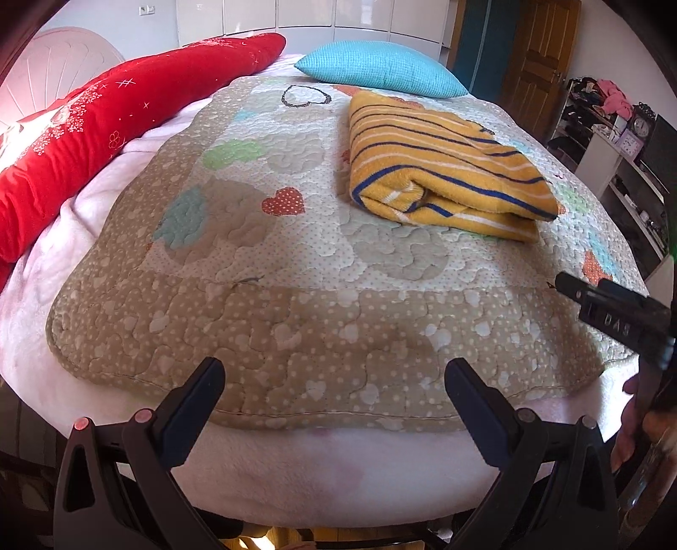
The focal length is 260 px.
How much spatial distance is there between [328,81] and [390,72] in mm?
155

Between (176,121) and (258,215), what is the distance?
45.8cm

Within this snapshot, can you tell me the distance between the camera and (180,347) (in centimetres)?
14.0

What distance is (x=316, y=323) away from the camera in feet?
0.527

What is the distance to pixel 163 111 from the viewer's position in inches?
14.83

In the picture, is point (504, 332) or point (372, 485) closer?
point (372, 485)

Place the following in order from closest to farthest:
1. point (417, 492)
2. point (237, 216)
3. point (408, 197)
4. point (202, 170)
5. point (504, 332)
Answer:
point (417, 492) → point (504, 332) → point (408, 197) → point (237, 216) → point (202, 170)

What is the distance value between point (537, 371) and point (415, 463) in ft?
0.378

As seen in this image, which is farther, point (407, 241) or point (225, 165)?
point (225, 165)

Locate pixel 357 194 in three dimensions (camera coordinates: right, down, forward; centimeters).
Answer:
(1.8, -7.0, 19.7)

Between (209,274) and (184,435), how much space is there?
13.4 cm

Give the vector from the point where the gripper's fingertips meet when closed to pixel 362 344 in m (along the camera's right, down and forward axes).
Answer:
(0.017, 0.002, 0.022)

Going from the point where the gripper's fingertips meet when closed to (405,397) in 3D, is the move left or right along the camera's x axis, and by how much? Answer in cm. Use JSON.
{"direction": "right", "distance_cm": 4.0}

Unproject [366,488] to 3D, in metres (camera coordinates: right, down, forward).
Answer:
(0.017, 0.111, 0.108)

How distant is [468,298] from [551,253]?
0.159 metres

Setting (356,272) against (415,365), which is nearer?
(415,365)

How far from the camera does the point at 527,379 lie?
0.139 meters

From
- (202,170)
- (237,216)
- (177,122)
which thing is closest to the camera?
(237,216)

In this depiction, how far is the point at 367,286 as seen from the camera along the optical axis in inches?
7.02

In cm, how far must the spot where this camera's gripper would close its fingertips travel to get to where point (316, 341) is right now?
2.5

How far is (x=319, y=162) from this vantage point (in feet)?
0.908

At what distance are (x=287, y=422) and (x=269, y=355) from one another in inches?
1.62

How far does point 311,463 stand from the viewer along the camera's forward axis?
0.379 ft

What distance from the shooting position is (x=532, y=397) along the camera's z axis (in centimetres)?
13.1

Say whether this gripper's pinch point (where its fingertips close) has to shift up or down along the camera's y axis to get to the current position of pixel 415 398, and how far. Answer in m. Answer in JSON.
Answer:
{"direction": "down", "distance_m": 0.031}

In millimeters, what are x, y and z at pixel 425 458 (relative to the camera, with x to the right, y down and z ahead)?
(52, 100, 117)

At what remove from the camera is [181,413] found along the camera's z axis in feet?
0.223
